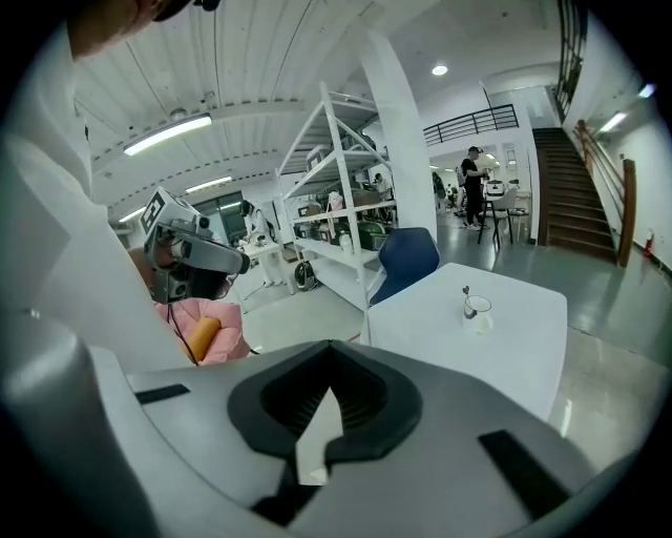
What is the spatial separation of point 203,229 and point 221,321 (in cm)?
108.5

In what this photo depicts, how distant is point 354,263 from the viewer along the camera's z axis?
1339 mm

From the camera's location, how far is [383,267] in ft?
4.44

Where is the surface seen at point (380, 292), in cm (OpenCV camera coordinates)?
(33.9, 20.0, 115.2)

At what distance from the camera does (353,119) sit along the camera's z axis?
1193mm

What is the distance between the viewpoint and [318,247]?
2.05 metres

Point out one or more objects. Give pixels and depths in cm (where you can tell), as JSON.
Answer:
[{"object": "table", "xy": [503, 335]}, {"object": "cup", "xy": [476, 309], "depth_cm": 35.0}]

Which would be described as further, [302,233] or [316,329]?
[302,233]

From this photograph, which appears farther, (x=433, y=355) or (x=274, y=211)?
(x=274, y=211)

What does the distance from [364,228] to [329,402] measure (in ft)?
4.80

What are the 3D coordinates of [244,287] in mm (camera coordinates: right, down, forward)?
(-1834, 433, 2930)

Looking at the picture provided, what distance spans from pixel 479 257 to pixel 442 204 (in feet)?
12.71

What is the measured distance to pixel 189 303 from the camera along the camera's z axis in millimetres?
1003

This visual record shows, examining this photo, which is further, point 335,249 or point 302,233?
point 302,233

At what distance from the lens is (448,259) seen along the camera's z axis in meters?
1.88

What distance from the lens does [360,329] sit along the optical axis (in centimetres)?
143.9

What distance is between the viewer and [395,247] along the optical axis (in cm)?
118.6

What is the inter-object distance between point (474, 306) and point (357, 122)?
5.916 feet
